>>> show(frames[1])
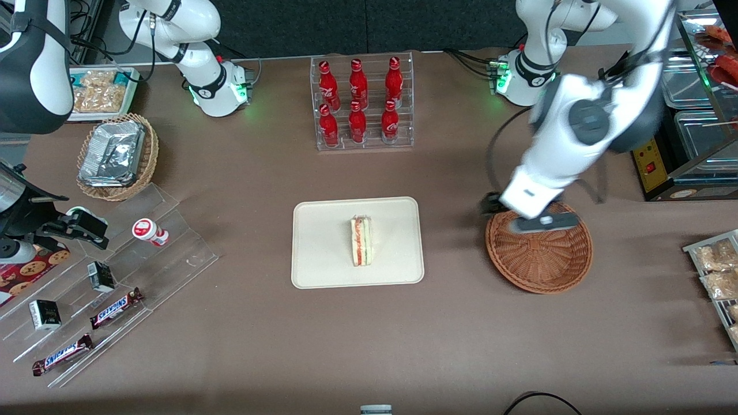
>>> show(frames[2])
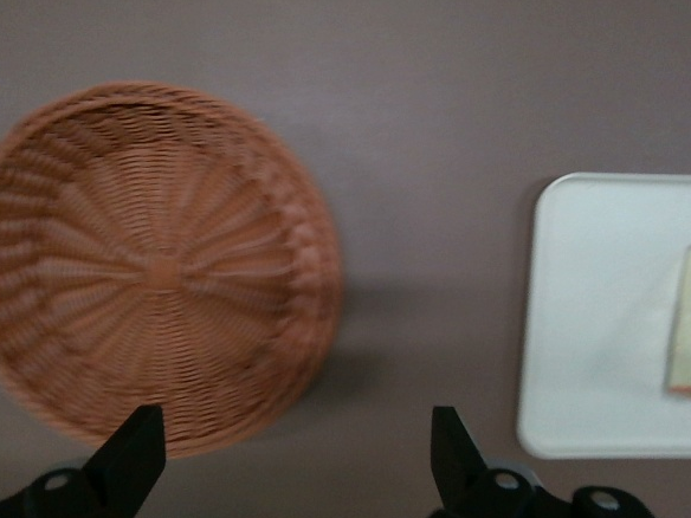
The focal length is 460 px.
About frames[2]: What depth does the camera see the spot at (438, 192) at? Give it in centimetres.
40.7 centimetres.
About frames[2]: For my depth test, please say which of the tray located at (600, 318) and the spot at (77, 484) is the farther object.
The tray located at (600, 318).
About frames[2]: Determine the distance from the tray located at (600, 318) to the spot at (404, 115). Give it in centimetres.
26.0 centimetres.
